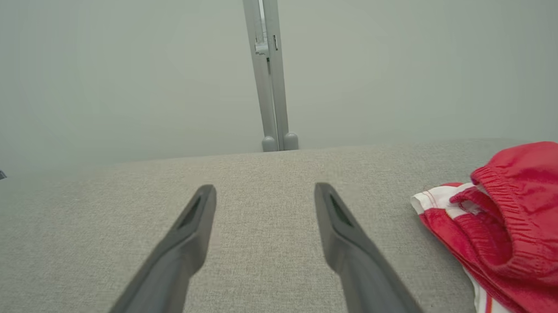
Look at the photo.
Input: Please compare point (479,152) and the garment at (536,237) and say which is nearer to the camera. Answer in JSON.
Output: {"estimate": "garment at (536,237)"}
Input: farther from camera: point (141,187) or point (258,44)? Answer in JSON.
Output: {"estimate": "point (258,44)"}
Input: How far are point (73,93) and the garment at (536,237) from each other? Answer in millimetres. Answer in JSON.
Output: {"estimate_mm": 939}
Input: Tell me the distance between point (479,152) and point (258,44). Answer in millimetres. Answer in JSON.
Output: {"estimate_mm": 496}
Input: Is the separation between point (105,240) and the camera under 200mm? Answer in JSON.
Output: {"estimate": false}
